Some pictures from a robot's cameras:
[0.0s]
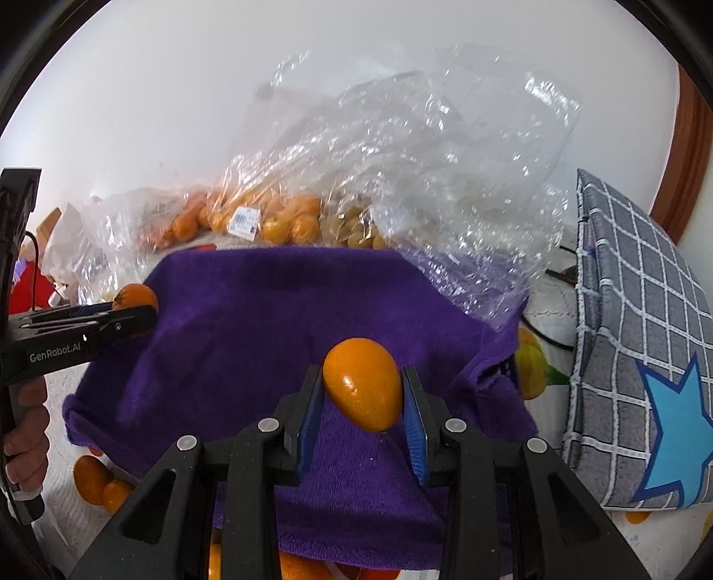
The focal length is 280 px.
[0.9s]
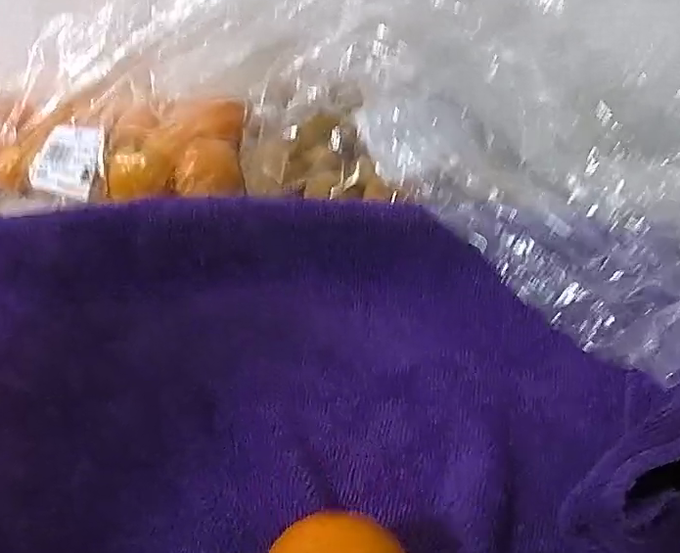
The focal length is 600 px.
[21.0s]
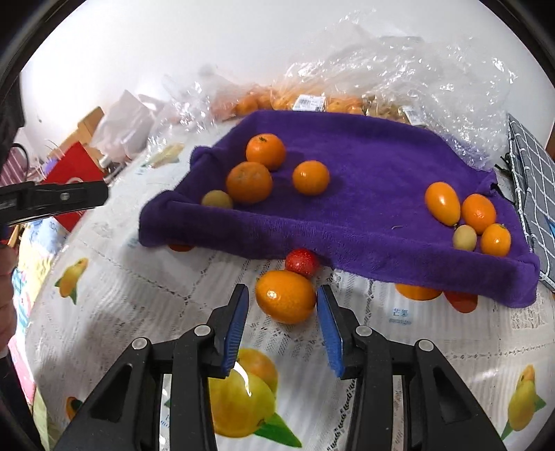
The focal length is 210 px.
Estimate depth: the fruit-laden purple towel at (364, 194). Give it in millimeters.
Roughly 185 millimeters from the viewpoint.
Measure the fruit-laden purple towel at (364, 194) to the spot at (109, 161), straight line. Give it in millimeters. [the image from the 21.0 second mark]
Around 507 millimeters.
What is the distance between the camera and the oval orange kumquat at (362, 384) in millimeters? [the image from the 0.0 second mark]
101 millimeters, roughly.
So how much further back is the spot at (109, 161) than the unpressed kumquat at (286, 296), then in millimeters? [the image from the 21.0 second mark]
Around 230 millimeters deeper.
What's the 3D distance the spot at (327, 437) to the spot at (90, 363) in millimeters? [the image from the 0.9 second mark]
91 millimeters
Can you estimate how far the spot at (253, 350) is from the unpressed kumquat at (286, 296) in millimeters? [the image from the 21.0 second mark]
About 44 millimeters.
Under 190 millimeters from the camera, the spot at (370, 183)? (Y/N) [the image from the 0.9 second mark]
N
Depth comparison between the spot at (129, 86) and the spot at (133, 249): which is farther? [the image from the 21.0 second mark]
The spot at (129, 86) is further.
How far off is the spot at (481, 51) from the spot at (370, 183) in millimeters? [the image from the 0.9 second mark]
roughly 70 millimeters
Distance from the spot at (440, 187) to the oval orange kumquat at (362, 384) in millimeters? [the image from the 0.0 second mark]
They're about 183 millimeters apart.
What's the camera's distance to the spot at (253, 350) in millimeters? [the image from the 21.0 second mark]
Depth: 118 millimeters.
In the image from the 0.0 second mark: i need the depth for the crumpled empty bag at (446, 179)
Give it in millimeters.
Estimated at 208 millimeters.
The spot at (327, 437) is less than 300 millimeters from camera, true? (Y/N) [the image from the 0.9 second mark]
Y
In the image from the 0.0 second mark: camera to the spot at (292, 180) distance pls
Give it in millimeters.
Its depth is about 301 millimeters.
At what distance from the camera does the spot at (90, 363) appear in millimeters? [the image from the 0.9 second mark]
The depth is 197 millimeters.
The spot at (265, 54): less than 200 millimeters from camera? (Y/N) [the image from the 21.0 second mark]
N
